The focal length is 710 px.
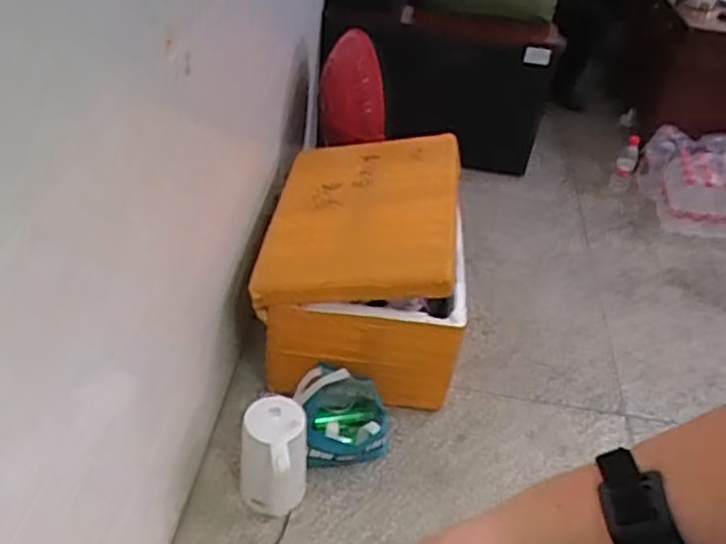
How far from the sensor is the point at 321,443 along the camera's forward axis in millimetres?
1534

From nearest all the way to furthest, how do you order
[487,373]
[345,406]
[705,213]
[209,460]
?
1. [209,460]
2. [345,406]
3. [487,373]
4. [705,213]

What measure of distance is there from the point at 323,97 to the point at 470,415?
41.75 inches

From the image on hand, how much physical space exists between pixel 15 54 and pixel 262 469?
1.09m

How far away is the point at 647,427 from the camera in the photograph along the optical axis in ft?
6.10

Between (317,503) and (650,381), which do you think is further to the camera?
(650,381)

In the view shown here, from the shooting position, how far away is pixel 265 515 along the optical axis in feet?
4.89

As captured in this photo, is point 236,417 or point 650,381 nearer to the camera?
point 236,417

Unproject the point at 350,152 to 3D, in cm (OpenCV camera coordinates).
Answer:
(-3.4, -33.4, 200.2)

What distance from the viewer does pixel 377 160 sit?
1.88m

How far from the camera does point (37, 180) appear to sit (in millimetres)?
1475

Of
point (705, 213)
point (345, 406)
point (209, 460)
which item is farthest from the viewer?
point (705, 213)

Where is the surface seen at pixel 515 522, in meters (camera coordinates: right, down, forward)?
(0.095, 0.156, 0.444)

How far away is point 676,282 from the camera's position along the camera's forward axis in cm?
231.7

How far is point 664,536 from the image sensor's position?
1.316 feet

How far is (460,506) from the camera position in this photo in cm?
161.1

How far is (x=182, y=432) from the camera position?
147.9cm

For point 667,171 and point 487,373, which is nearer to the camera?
point 487,373

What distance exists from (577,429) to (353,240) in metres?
0.74

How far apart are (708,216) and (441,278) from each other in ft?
4.55

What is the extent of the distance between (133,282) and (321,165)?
0.64 meters

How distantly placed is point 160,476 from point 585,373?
1.18 m

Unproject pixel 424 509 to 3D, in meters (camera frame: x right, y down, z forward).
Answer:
(0.136, 0.529, 1.588)
